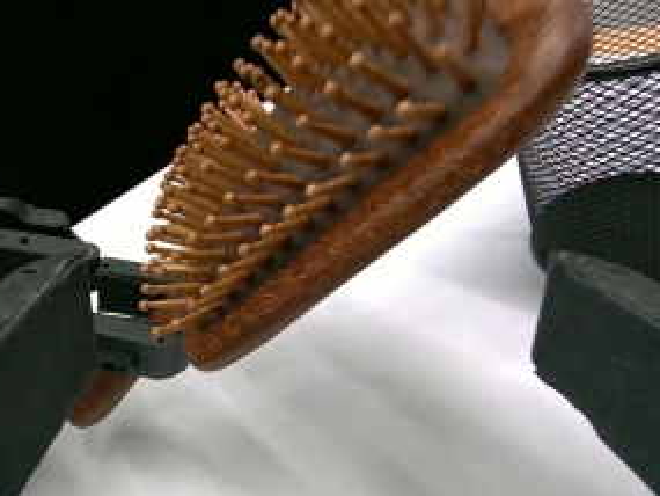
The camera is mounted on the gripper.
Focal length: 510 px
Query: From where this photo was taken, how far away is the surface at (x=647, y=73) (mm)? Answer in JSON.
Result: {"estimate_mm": 153}
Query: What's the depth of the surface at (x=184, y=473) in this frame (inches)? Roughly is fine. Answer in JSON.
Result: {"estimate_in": 8}
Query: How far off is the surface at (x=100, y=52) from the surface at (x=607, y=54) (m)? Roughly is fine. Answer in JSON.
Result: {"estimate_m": 1.24}
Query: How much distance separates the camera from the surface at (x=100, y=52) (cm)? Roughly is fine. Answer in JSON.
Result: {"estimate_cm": 117}
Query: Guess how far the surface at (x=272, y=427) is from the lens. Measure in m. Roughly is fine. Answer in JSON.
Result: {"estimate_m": 0.21}
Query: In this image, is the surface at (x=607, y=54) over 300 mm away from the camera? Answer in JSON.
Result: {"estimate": false}
